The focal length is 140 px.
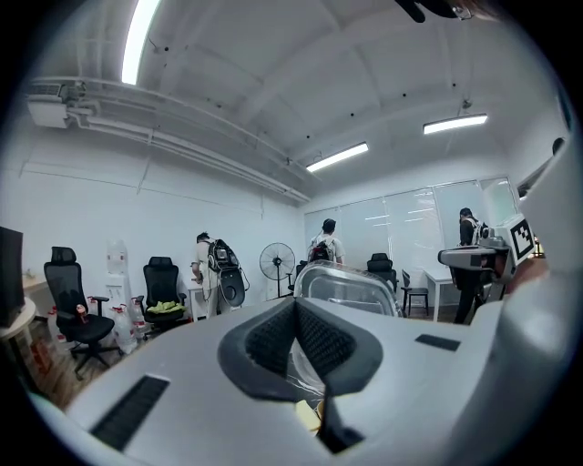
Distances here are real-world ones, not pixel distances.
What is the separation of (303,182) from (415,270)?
3.722 meters

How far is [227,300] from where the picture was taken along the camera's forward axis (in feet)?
4.283

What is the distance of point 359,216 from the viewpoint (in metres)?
3.005

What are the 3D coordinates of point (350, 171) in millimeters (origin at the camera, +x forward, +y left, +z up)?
(3193, -1512, 1575)

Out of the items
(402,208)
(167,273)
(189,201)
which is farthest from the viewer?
(402,208)

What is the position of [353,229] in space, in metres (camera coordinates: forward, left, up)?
(3.065, -1.474, 0.072)

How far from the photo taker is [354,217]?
307.2cm

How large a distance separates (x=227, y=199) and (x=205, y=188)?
471 mm

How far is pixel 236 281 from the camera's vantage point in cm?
151.6

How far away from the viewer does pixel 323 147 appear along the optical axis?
2845 millimetres

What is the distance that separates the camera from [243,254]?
8.814ft

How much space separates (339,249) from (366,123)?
7.651 feet

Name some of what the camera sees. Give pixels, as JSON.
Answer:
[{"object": "container", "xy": [348, 288]}]

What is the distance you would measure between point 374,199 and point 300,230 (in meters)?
2.160

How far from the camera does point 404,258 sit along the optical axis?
230.2cm

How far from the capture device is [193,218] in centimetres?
202.8

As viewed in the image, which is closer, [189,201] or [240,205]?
[189,201]

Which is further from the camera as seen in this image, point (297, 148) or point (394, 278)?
point (297, 148)
